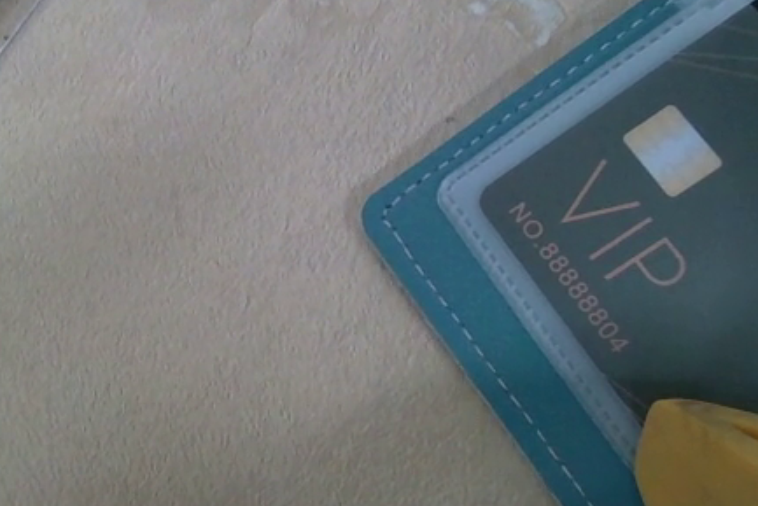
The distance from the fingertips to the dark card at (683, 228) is 6.3 centimeters.
